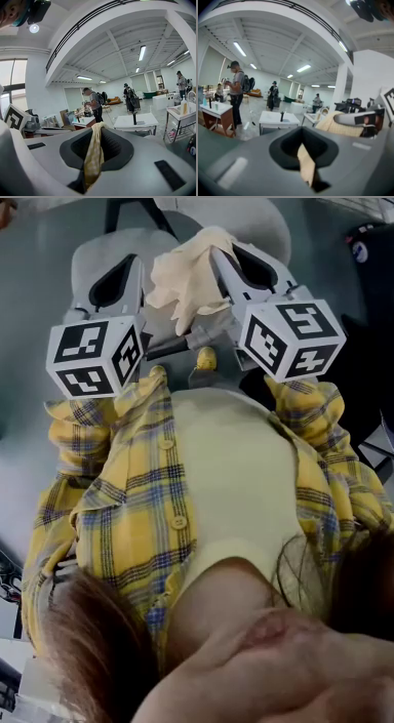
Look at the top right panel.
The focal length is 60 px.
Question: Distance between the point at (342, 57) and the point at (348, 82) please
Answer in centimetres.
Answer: Approximately 233.6 cm.

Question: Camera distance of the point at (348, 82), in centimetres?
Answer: That's 260.7 cm.

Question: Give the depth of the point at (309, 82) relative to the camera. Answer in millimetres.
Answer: Somewhere near 5220 mm.

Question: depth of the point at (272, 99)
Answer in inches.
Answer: About 113.4 in.

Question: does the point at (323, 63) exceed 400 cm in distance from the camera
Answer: no

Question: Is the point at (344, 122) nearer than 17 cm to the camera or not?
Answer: yes

